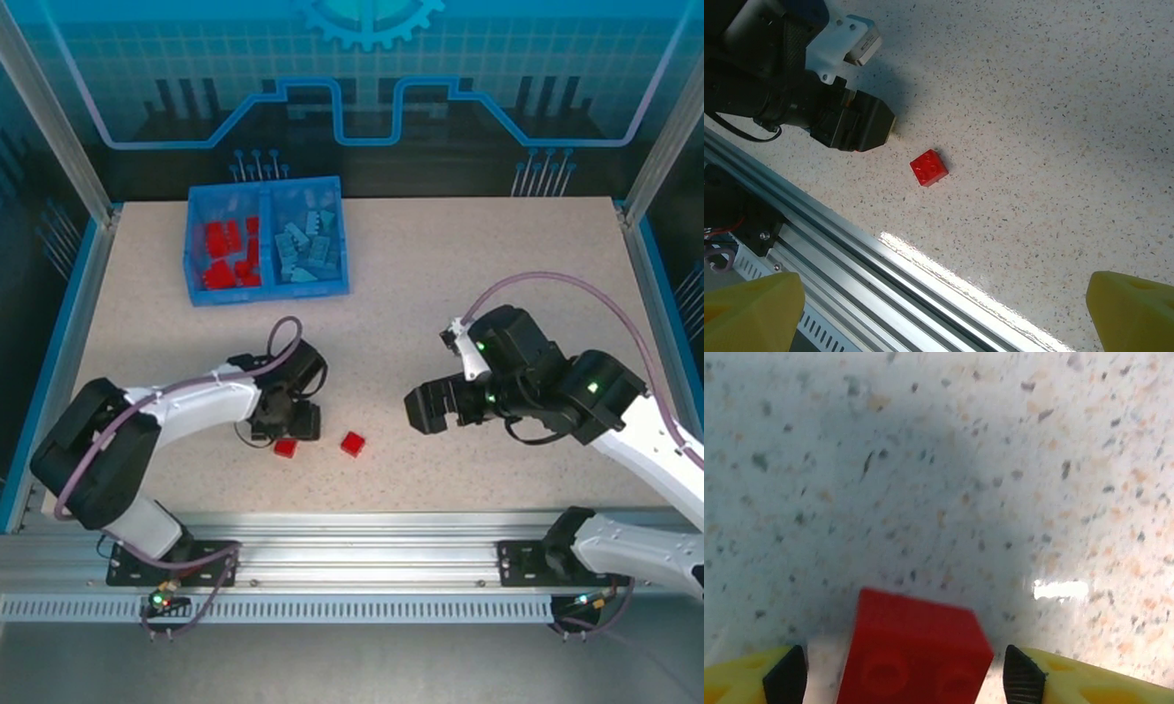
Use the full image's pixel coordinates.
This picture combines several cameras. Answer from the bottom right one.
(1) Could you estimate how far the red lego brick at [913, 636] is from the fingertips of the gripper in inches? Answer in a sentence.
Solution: The Euclidean distance from the gripper fingertips to the red lego brick at [913, 636] is 0.9 in.
